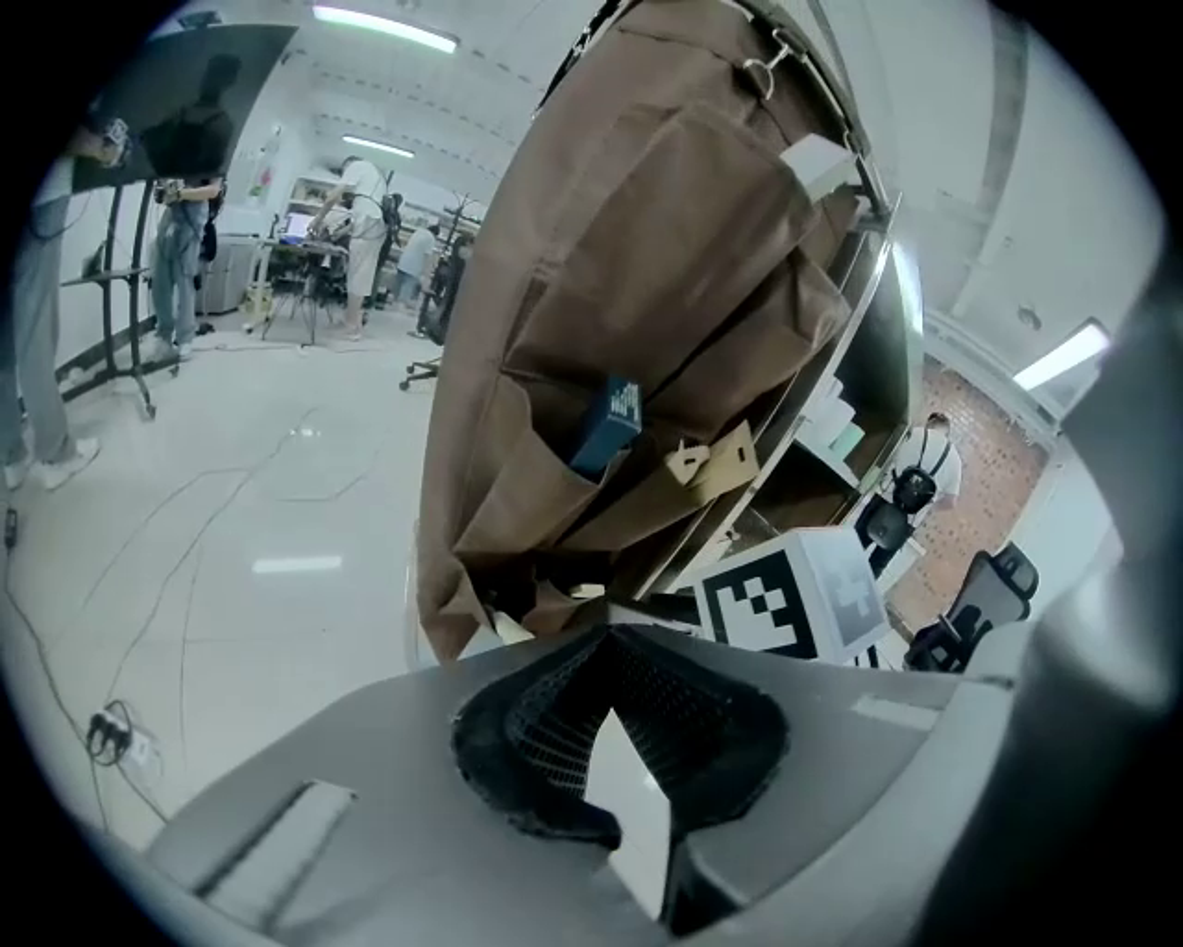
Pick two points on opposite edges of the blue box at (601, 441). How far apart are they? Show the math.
Physical size ≈ 5.6 cm
Opposite edges: (584, 475), (632, 383)
Apparent size = √((632 − 584)² + (475 − 383)²) = 104 px
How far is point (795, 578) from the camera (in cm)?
10.9
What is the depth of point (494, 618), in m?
0.267
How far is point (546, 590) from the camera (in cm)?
31.8
